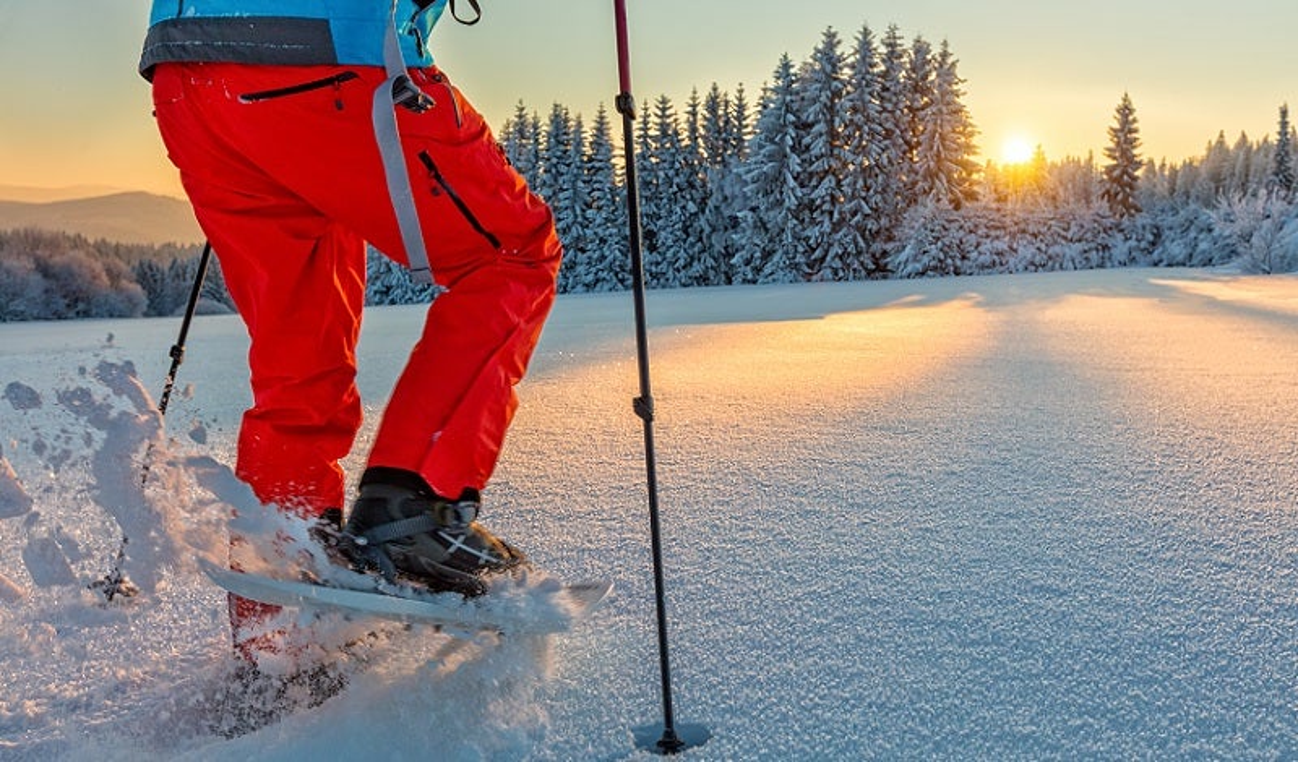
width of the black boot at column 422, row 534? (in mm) Roughly 139 mm
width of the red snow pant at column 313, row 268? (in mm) Roughly 529 mm
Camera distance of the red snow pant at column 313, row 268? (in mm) Roughly 2116 mm
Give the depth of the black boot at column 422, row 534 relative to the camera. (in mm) Roughly 1974 mm
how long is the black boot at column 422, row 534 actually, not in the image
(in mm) Roughly 281 mm
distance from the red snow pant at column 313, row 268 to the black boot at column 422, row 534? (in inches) Roughly 20.2 in
